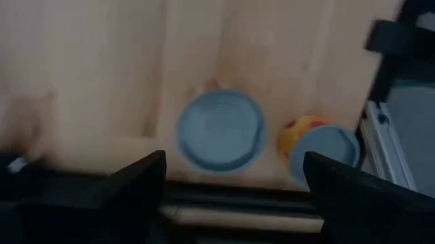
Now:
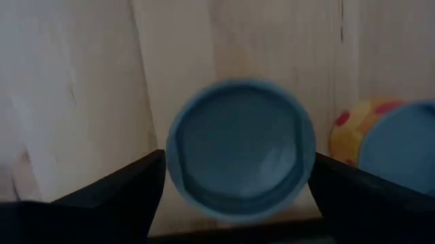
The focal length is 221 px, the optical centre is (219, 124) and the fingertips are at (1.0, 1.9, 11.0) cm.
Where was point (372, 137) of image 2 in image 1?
[304, 140]
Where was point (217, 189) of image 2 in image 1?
[200, 151]
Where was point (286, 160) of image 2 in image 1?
[246, 146]
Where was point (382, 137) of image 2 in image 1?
[309, 142]
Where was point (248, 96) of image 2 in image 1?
[233, 98]
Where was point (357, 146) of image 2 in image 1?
[294, 144]
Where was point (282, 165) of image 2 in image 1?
[242, 149]
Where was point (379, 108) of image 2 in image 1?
[314, 123]
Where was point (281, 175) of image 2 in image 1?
[240, 154]
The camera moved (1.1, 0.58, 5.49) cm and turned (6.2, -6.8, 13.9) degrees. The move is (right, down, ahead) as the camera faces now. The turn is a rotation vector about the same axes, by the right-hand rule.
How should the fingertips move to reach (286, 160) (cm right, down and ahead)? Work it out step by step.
Match in image 1: (246, 146)
Lens distortion: small
With the camera's turn undone = (246, 146) rotated by (-6.2, 6.8, -13.9) degrees = (281, 160)
Disparity in x = 281 - 286 = -5 px, too small to triangulate
Depth by eye ≈ 10.1 cm
Right of the camera = (x - centre x) * depth / focal length = (286 - 219) * 10.1 / 221 = 3.1 cm
Down from the camera = (y - centre y) * depth / focal length = (160 - 124) * 10.1 / 221 = 1.6 cm
Offset = (right, down, depth) - fingertips = (3.1, 1.6, 10.1) - (1.0, 1.9, 11.0) = (2.1, -0.3, -0.9) cm
Would closing now pinch that exact spot? maybe
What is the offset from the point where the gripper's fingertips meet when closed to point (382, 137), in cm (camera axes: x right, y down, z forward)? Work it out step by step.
Match in image 1: (309, 142)
Lens distortion: small
With the camera's turn undone = (309, 142) rotated by (-6.2, 6.8, -13.9) degrees = (347, 141)
Disparity in x = 347 - 382 = -35 px
Pixels from centre = 347 - 219 = 128 px
Depth = (focal length * move right - pixels from centre * move ahead) / disparity = (221 * 1.1 - 128 * 5.49) / (-35) = (243.1 - 702.72) / (-35) = -459.62 / (-35) = 13.1 cm
Right of the camera = (x - centre x) * depth / focal length = (382 - 219) * 13.1 / 221 = 9.7 cm
Down from the camera = (y - centre y) * depth / focal length = (137 - 124) * 13.1 / 221 = 0.8 cm
Offset = (right, down, depth) - fingertips = (9.7, 0.8, 13.1) - (1.0, 1.9, 11.0) = (8.7, -1.1, 2.1) cm
Would closing now pinch that exact spot? no
